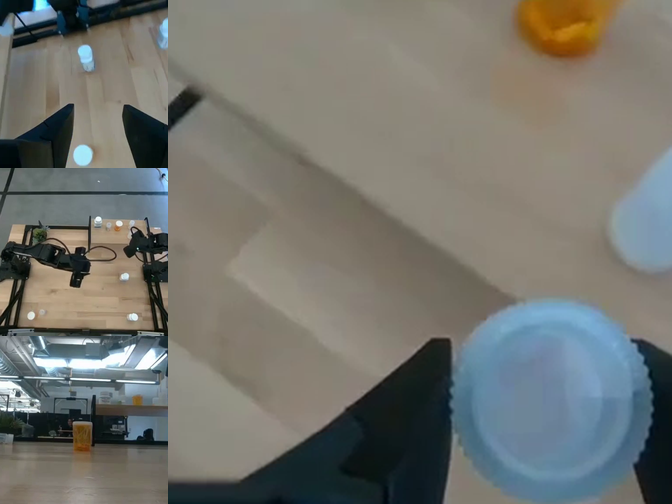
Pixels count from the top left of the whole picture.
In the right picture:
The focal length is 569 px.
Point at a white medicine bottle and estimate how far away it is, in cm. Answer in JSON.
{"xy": [548, 392], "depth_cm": 8.7}
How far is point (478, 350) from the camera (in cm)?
9.0
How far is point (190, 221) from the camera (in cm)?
34.6
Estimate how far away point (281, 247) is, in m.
0.349
